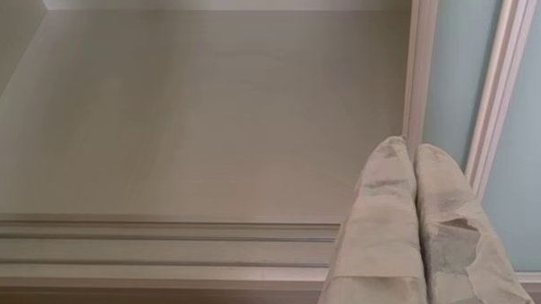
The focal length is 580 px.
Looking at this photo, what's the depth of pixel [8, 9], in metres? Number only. 1.040
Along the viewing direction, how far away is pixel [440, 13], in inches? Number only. 17.2
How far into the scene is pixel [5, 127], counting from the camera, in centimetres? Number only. 97.1
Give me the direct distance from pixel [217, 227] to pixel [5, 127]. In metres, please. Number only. 0.391
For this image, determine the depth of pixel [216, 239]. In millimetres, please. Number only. 810
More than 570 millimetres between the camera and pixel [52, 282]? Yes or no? Yes
